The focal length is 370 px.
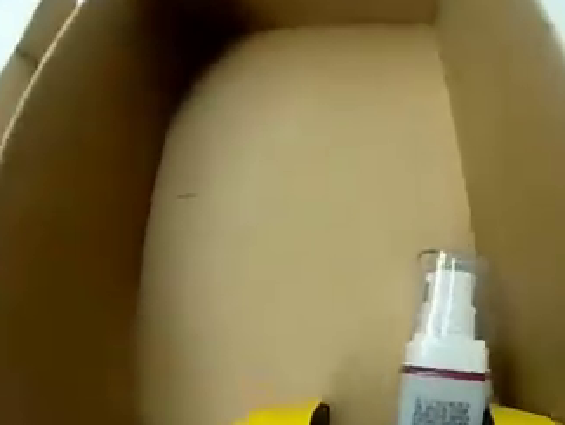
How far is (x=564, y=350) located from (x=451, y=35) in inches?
5.92

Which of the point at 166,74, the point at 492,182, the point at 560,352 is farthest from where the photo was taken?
the point at 166,74

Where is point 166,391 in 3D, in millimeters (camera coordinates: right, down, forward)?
(-54, 70, 136)

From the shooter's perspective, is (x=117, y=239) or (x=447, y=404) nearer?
(x=447, y=404)

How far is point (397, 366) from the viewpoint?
12.2cm

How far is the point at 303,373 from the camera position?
128 millimetres

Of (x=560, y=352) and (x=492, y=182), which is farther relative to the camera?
(x=492, y=182)

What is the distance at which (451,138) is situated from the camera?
15.4 centimetres

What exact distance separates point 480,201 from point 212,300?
115 mm

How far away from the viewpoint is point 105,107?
0.142 m

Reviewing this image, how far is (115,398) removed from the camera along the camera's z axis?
132 millimetres

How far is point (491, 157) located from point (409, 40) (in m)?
0.105

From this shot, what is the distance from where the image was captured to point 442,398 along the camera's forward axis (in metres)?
0.085

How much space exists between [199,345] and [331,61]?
15.1 cm

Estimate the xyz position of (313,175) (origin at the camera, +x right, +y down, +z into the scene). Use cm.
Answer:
(1.3, -1.6, 15.9)

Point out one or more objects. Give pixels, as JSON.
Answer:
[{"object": "open brown cardboard shoe box", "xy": [40, 237]}]

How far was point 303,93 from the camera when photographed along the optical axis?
179 mm

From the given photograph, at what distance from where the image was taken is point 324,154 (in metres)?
0.162
